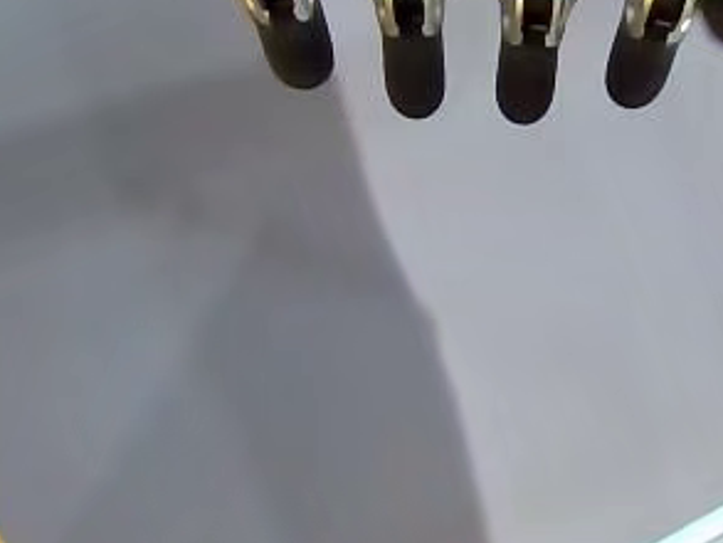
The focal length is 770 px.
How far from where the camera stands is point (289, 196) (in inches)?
25.15

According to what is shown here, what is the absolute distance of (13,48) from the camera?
59.6cm

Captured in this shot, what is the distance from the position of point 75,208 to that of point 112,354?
0.370 ft

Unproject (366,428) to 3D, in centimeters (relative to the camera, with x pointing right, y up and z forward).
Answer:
(0.5, -13.7, 67.1)

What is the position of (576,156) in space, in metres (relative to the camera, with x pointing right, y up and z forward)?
(0.184, 0.098, 0.650)

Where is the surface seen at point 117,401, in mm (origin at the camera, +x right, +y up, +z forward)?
(-188, -103, 630)

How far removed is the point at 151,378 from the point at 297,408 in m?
0.117

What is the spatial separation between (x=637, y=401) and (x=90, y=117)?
520mm

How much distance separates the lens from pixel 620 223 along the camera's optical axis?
664mm

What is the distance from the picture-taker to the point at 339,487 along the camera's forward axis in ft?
2.203

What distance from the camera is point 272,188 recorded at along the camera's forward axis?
636mm

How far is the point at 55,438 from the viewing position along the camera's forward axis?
0.622 m

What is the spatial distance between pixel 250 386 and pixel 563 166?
1.058ft

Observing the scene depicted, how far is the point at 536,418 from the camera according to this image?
68.3cm

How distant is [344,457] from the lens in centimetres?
67.0

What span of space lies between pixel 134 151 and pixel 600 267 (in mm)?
394

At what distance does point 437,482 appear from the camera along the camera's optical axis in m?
0.686

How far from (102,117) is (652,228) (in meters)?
0.458
